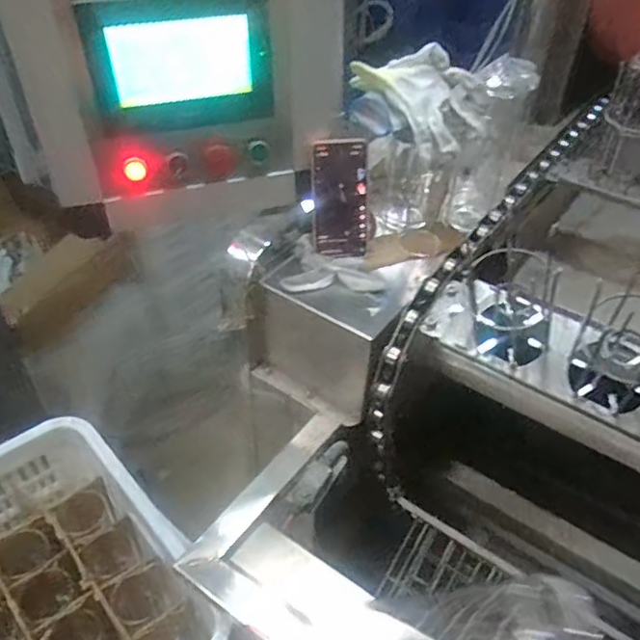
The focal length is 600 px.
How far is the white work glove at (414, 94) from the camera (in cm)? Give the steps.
Edge pixels: (358, 61), (445, 155)
Physical size across the view ~ 17.2 cm
Size in the image = sqrt((445 - 358)**2 + (155 - 61)**2) = 128 px
Depth = focal length * physical size / size in the image = 600 * 17.2 / 128 = 80.6 cm
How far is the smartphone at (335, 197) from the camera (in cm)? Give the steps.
Edge pixels: (338, 138), (340, 257)
Physical size across the view ~ 16.4 cm
Size in the image = sqrt((340 - 338)**2 + (257 - 138)**2) = 119 px
Depth = focal length * physical size / size in the image = 600 * 16.4 / 119 = 82.7 cm
